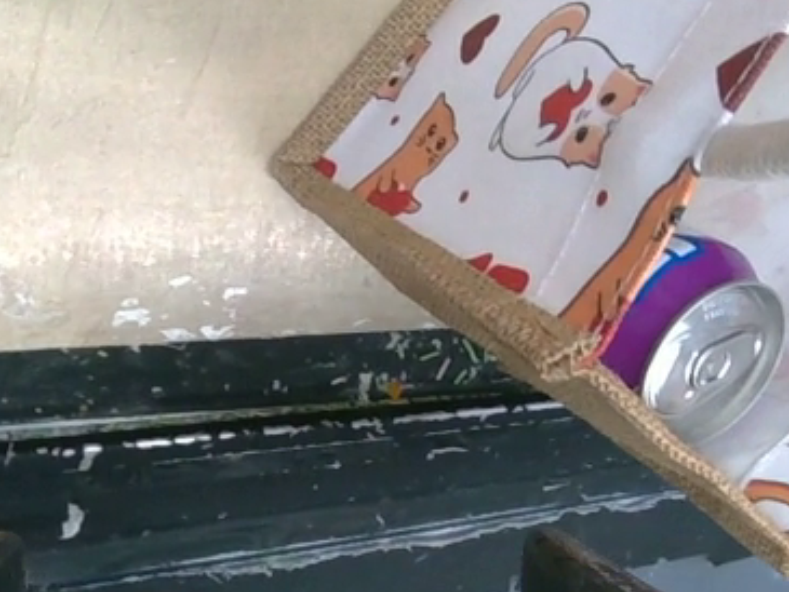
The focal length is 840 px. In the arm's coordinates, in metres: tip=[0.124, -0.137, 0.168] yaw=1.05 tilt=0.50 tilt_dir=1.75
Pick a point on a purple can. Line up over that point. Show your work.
Purple can: at (699, 340)
Spot straight below the gripper: (100, 263)
Error right in the picture ≈ 0.146 m
Error up in the picture ≈ -0.005 m
Picture right, in the arm's axes = (cos(yaw), sin(yaw)) = (cos(1.05), sin(1.05)) = (0.498, 0.867)
Picture up, in the arm's axes = (-sin(yaw), cos(yaw)) = (-0.867, 0.498)
Move = error right × picture right + error up × picture up = 0.146 × (0.498, 0.867) + (-0.005) × (-0.867, 0.498) = (0.077, 0.124) m
Goal = tip + move = (0.124, -0.137) + (0.077, 0.124) = (0.201, -0.013) m
Length of the move = √(0.077² + 0.124²) = 0.146 m
Already lined up (within 0.02 m)? 0.146 ≥ 0.02, so no
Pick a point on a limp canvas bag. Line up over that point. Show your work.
Limp canvas bag: at (515, 145)
Spot straight below the gripper: (100, 263)
Error right in the picture ≈ 0.089 m
Error up in the picture ≈ 0.049 m
Picture right, in the arm's axes = (cos(yaw), sin(yaw)) = (cos(1.05), sin(1.05)) = (0.498, 0.867)
Picture up, in the arm's axes = (-sin(yaw), cos(yaw)) = (-0.867, 0.498)
Move = error right × picture right + error up × picture up = 0.089 × (0.498, 0.867) + 0.049 × (-0.867, 0.498) = (0.002, 0.102) m
Goal = tip + move = (0.124, -0.137) + (0.002, 0.102) = (0.126, -0.035) m
Length of the move = √(0.002² + 0.102²) = 0.102 m
Already lined up (within 0.02 m)? 0.102 ≥ 0.02, so no
